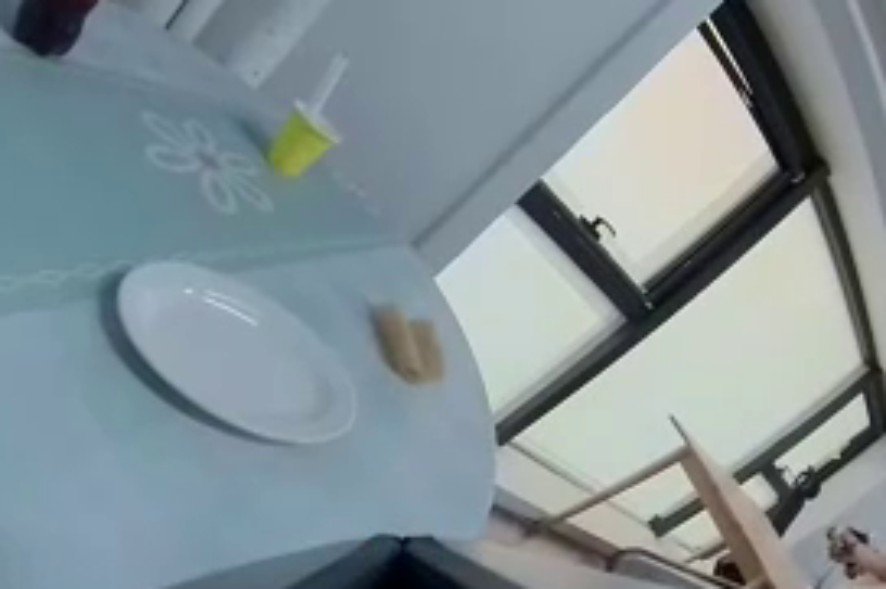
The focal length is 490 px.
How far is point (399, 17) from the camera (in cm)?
89.6
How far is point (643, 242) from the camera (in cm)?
165.3
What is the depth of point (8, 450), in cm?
17.0
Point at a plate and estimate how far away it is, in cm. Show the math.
Location: (232, 353)
Edge pixels: (118, 282), (350, 426)
Size in pixels = √((350 - 118)² + (426 - 282)²) = 273 px
Actual size ≈ 17.3 cm
Distance = focal length × actual size / size in pixels = 490 × 17.3 / 273 = 31.1 cm
